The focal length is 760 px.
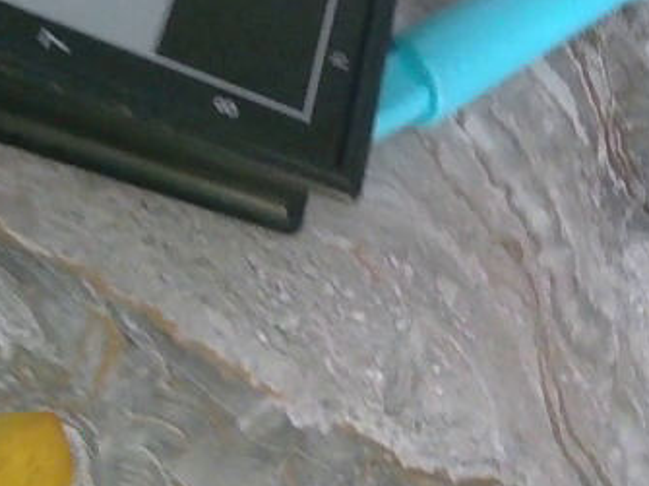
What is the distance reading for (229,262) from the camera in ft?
0.730

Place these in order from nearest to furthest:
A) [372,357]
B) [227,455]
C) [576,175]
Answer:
[227,455], [372,357], [576,175]

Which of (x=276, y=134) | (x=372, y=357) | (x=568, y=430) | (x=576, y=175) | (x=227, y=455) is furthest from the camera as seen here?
(x=576, y=175)

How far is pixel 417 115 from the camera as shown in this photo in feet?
0.770

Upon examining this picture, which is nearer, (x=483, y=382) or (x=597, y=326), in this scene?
(x=483, y=382)

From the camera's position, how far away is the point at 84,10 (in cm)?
17.6

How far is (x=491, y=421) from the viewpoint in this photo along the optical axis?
0.249 meters

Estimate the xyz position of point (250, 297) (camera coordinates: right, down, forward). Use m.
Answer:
(-0.020, 0.015, 0.223)

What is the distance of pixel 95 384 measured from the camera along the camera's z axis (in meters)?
0.201

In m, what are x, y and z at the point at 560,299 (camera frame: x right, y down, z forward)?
(0.086, 0.021, 0.273)

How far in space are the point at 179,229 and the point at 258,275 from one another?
0.026m

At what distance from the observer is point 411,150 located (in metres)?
0.258

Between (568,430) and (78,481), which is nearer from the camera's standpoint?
(78,481)

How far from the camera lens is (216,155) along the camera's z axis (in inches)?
7.33

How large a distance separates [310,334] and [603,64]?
0.182 m

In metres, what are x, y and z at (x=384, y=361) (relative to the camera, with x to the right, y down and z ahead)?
(0.019, 0.036, 0.237)

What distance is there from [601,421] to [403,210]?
0.106 meters

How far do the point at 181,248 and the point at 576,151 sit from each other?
0.536ft

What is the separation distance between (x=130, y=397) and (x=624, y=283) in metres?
0.188

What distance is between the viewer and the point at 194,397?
0.691 ft

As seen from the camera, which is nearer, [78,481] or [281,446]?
[78,481]

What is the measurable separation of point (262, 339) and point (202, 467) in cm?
3.6

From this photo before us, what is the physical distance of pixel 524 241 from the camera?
0.271 meters
